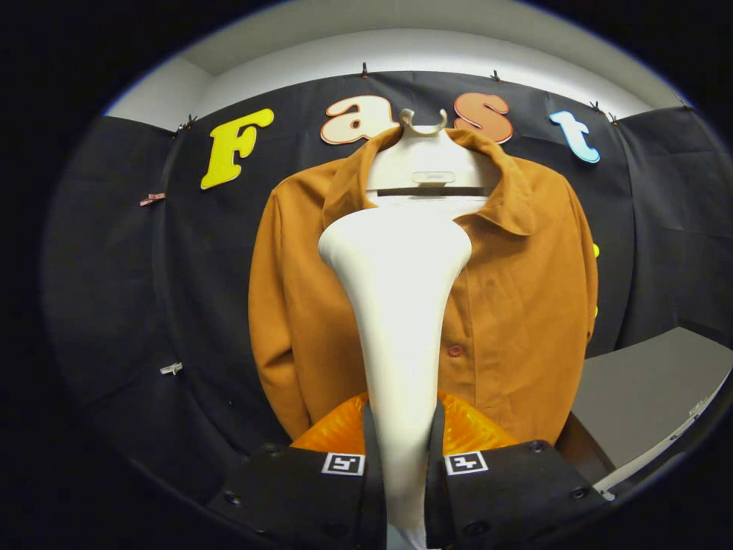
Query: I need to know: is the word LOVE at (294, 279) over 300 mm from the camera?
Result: Not in frame
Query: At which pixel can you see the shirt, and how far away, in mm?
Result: (522, 305), 225 mm
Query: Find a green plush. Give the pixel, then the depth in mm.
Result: Not in this picture
